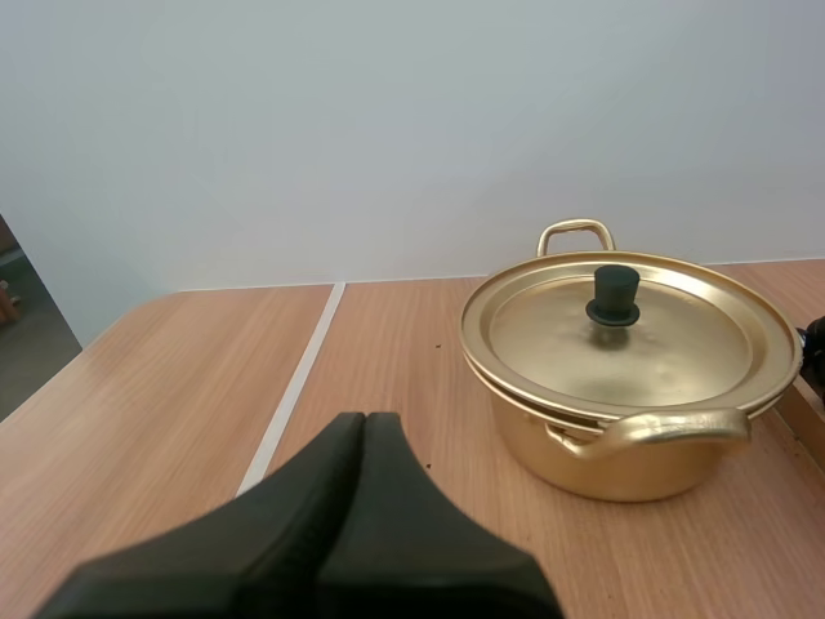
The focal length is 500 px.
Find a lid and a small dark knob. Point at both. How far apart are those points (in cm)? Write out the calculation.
Lid: at (651, 332), depth ≈ 25.9 cm
Small dark knob: at (614, 308), depth ≈ 26.4 cm
Gap across the image ≈ 2.1 cm
Depth gap = 26.4 - 25.9 = 0.5 cm
Total distance = sqrt(gap across the image^2 + depth gap^2) = sqrt(2.1^2 + 0.5^2) = 2.2 cm
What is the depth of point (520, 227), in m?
0.464
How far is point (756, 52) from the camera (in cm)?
37.5
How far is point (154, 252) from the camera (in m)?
0.511
